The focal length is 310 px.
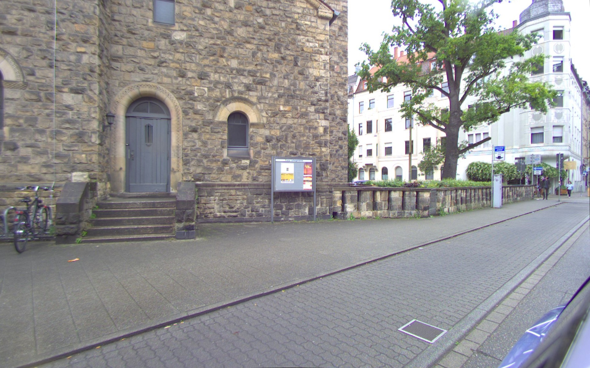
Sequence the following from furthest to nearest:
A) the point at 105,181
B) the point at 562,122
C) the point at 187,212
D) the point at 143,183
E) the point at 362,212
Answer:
1. the point at 562,122
2. the point at 362,212
3. the point at 143,183
4. the point at 105,181
5. the point at 187,212

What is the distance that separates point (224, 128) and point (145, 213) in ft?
10.9

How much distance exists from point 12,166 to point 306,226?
23.5 ft

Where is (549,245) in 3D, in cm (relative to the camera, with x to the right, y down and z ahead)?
(571, 139, 674)

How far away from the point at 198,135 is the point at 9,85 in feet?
14.1

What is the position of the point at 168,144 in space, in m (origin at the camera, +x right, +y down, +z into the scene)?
(-3.66, -1.04, 9.11)

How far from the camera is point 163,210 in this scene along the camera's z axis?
745 centimetres

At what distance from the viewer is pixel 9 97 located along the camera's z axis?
687cm

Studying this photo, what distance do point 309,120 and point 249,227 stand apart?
4036mm

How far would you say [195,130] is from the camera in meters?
9.03

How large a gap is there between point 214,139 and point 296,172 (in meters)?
2.66

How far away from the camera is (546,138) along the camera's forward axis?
32.6 meters

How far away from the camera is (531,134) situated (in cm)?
3341

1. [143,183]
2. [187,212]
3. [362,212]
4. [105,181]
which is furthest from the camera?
[362,212]

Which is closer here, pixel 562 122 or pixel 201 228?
pixel 201 228

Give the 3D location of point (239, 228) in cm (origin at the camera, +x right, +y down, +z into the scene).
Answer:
(-137, 124, 809)

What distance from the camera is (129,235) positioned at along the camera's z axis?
6.64 m

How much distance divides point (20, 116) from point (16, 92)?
54cm

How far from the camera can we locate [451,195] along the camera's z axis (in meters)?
12.9

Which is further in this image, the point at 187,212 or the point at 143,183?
the point at 143,183

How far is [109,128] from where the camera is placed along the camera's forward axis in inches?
311

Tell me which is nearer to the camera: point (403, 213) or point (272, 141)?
point (272, 141)

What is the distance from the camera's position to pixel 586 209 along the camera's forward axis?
15232mm
